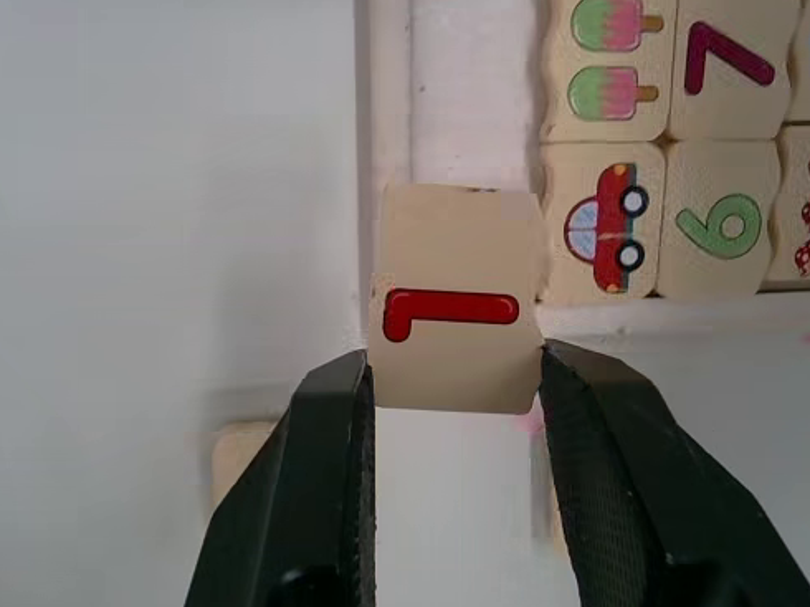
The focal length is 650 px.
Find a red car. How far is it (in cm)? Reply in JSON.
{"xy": [599, 225], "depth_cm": 14.5}
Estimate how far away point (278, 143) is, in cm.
13.5
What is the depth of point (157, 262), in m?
0.14
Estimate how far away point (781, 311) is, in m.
0.16
